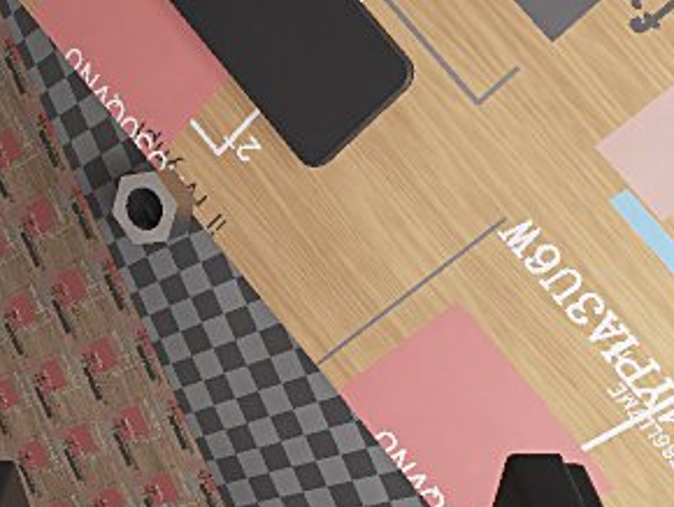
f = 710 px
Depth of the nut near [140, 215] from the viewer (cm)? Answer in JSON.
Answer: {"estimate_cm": 39.9}
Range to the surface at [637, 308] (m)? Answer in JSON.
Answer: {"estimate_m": 0.335}
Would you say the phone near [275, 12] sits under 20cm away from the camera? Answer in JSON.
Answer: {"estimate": false}
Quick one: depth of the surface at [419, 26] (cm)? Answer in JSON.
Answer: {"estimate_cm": 34.2}
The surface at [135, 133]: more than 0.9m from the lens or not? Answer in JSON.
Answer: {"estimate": false}
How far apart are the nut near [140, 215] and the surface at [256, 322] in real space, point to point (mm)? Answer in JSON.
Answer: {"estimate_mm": 91}
